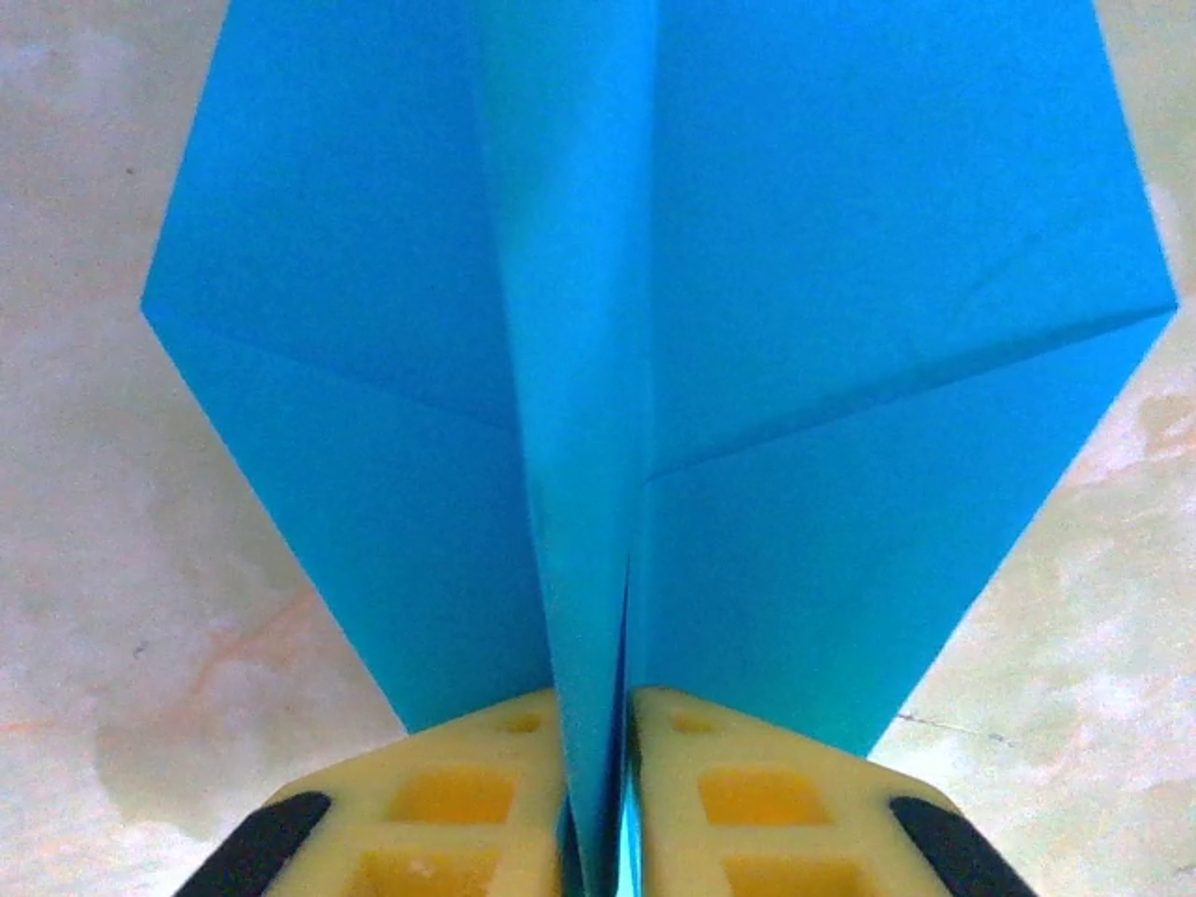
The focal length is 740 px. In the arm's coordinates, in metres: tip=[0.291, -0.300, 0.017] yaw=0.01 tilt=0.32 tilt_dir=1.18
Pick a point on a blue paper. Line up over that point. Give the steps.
Blue paper: pixel (886, 270)
Going straight down, the gripper lands at: (606, 677)
Offset right in the picture ~ 0.027 m
Offset up in the picture ~ 0.052 m
Picture right, in the arm's axes = (cos(yaw), sin(yaw)) = (cos(0.01), sin(0.01)) = (1.000, 0.010)
Picture up, in the arm's axes = (-sin(yaw), cos(yaw)) = (-0.010, 1.000)
Move = offset right * picture right + offset up * picture up = 0.027 * (1.000, 0.010) + 0.052 * (-0.010, 1.000) = (0.026, 0.052) m
Goal = tip + move = (0.291, -0.300) + (0.026, 0.052) = (0.317, -0.248) m
Distance to move = sqrt(0.026**2 + 0.052**2) = 0.058 m
Lined up before moving (within 0.02 m)? 0.058 >= 0.02, so no
